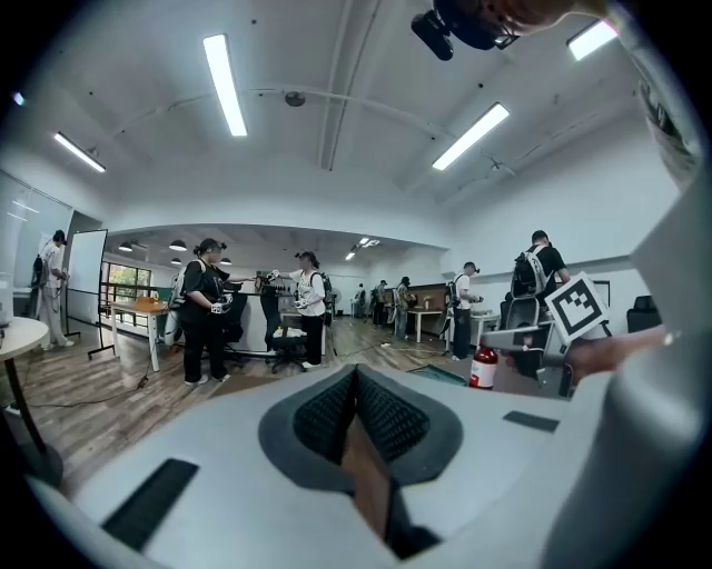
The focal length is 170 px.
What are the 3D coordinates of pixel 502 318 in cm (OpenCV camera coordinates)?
(238.4, 56.4, 218.0)

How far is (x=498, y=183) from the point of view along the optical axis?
2199 millimetres

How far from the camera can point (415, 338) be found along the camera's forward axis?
407.7cm

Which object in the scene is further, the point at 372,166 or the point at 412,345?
the point at 412,345

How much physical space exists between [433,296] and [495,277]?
1911 millimetres

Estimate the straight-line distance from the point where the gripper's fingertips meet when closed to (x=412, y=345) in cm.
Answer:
385.0

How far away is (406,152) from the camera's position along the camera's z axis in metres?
2.347

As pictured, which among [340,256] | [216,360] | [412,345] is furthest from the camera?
[340,256]

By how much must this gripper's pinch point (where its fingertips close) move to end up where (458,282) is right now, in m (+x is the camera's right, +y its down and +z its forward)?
(1.735, -0.067, 2.448)

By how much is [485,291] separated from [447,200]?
203.3 centimetres

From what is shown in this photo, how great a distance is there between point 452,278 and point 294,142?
13.558 feet

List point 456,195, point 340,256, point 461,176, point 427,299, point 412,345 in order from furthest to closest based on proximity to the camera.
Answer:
point 340,256, point 427,299, point 412,345, point 456,195, point 461,176

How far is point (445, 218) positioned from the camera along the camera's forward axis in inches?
133.24

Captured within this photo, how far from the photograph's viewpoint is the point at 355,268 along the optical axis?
218.06 inches

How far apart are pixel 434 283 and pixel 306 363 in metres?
3.636

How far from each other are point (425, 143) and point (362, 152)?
105.5 centimetres

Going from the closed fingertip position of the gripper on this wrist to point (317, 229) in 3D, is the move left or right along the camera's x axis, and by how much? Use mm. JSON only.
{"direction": "left", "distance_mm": 633}

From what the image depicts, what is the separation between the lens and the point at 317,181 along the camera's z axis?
2.714 m

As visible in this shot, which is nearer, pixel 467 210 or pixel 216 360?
pixel 216 360

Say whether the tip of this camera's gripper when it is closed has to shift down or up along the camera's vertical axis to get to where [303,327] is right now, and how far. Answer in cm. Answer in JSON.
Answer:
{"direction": "down", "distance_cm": 55.5}

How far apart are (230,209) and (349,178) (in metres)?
2.199

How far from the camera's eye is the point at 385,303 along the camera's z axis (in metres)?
5.556

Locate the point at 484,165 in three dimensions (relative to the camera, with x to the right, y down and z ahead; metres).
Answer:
(2.221, -2.042, 2.094)

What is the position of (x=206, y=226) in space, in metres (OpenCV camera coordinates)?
(-2.612, -1.015, 2.302)

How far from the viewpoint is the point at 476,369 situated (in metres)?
0.249

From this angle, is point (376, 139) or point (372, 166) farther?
point (372, 166)

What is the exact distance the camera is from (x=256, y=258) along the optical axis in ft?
16.800
